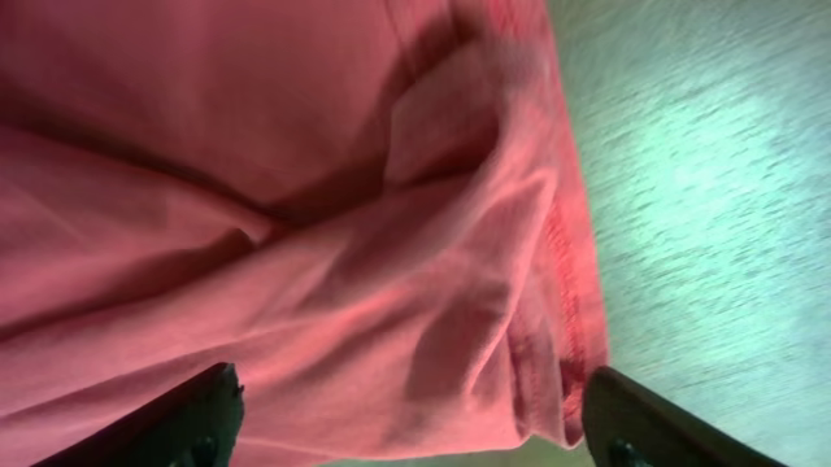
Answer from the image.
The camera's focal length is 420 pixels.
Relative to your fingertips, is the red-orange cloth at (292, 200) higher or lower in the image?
Higher.
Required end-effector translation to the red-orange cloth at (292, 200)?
3.9 cm to the left, 2.4 cm up, 5.6 cm forward.
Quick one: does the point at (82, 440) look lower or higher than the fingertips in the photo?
Lower.
